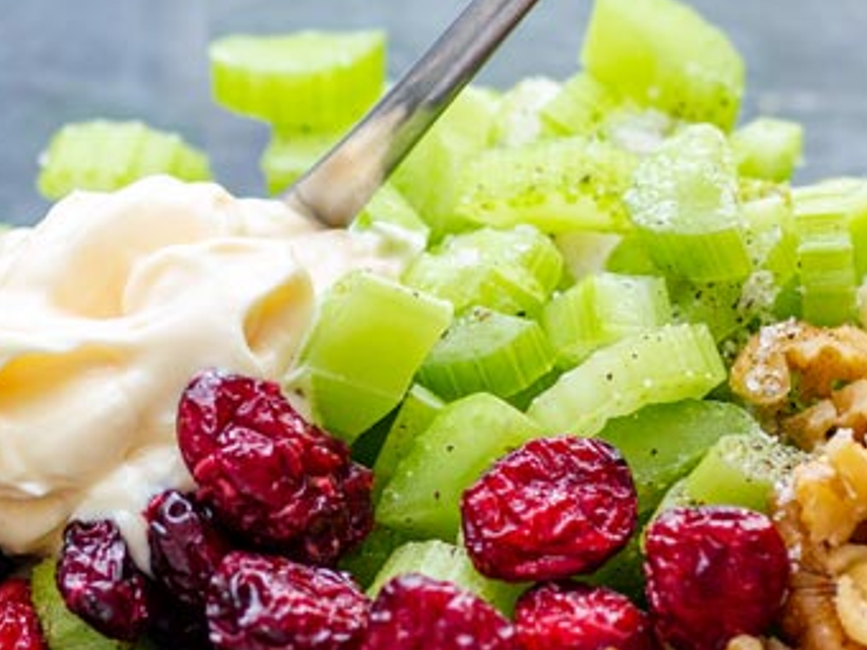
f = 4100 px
the diced celery piece at (631, 381) longest dimension ... 1.9 centimetres
